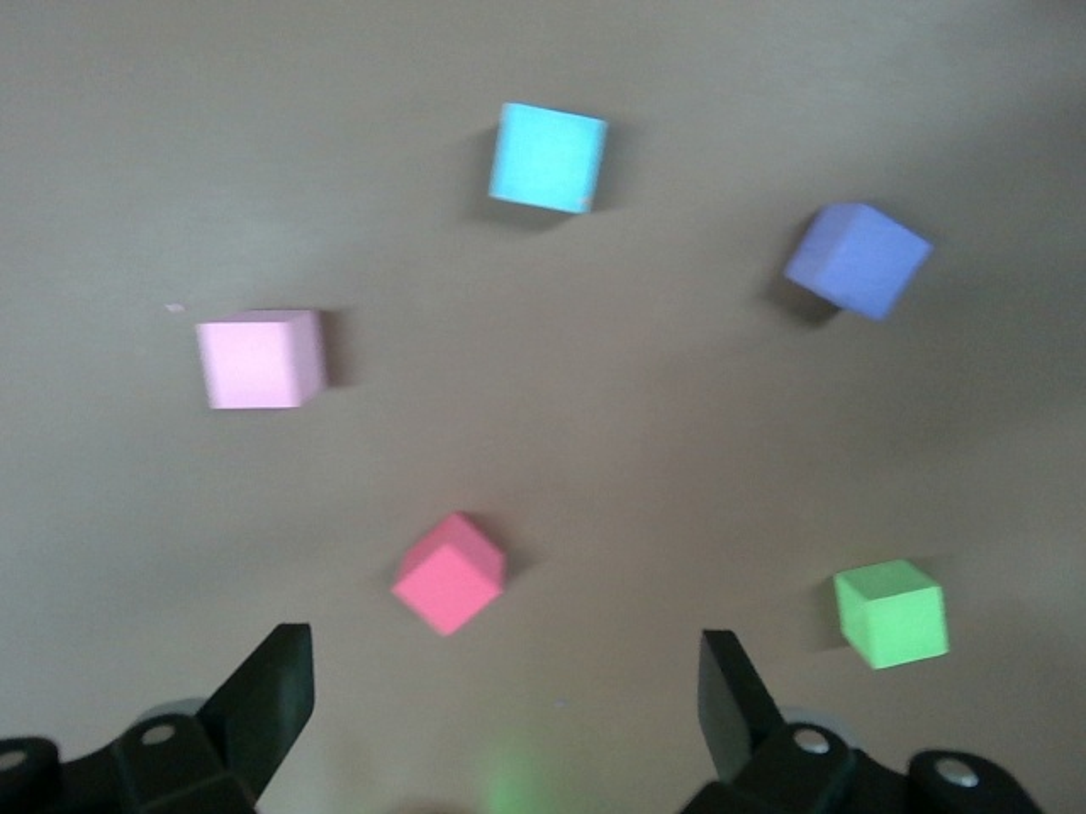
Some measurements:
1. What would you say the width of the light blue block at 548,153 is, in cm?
~6.7 centimeters
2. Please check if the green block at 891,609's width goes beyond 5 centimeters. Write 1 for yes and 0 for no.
1
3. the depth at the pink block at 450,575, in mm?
~512 millimeters
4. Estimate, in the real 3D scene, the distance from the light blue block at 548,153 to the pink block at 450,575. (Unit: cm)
~31.7 centimeters
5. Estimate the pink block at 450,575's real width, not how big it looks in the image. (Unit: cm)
~8.1 centimeters
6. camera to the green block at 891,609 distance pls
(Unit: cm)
~53.1 centimeters
